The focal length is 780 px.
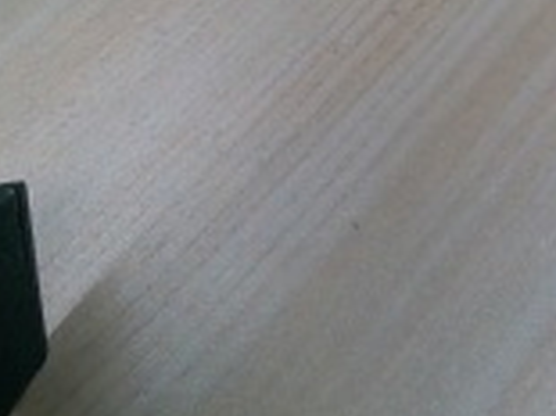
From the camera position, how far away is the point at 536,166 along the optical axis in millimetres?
108

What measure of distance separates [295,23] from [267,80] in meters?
0.011

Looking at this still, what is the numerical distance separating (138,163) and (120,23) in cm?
2.5

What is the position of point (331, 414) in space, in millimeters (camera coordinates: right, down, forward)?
(7, 26, 98)

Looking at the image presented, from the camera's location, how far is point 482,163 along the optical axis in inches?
4.30

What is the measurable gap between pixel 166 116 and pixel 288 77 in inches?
0.75

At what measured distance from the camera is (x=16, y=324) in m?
0.082

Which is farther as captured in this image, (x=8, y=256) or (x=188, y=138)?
(x=188, y=138)

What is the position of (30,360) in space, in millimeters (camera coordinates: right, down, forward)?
(-26, 16, 86)

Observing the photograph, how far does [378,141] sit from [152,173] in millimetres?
33

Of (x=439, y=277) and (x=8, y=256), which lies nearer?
(x=8, y=256)

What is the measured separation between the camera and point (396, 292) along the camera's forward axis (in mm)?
103

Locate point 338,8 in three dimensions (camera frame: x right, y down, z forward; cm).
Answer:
(1.0, -3.2, 12.2)

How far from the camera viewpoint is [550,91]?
113mm

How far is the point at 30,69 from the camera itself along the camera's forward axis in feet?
0.400

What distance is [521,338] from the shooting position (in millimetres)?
99

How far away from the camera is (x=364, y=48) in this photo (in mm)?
118

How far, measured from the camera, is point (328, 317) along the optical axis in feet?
0.337

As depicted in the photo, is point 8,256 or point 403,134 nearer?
point 8,256
